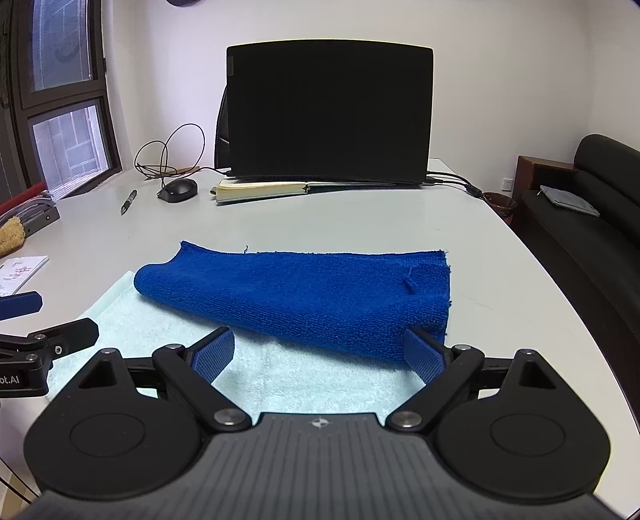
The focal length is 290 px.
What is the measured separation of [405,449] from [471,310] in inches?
8.03

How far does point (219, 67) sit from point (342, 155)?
1536 mm

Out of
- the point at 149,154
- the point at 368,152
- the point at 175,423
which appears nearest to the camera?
the point at 175,423

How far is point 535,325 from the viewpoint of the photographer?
0.626ft

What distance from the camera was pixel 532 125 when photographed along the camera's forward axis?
147.6 cm

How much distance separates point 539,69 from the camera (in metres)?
1.248

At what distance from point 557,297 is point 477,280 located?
0.086 metres

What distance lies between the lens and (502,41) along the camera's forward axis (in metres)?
1.204

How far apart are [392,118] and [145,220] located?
16.65 inches

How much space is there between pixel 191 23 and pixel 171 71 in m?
0.344

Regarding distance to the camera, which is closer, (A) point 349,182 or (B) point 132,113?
(A) point 349,182

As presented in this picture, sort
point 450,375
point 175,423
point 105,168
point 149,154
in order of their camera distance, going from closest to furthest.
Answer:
point 175,423 < point 450,375 < point 105,168 < point 149,154

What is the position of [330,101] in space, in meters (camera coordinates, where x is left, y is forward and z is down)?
(-0.019, 0.390, -0.229)

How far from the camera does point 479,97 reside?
4.736ft

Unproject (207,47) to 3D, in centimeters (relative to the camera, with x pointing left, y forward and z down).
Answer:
(64.8, 136.1, -126.3)

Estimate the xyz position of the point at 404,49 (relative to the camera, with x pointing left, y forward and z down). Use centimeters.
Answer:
(-12.5, 33.9, -30.4)

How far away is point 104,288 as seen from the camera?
281 millimetres

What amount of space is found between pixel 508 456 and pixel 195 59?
199.9 cm

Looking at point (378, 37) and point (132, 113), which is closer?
point (378, 37)

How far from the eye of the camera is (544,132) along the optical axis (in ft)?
4.866

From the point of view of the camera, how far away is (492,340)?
0.616 feet

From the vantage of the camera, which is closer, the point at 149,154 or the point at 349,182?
the point at 349,182

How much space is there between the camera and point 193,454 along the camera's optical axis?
0.138 feet
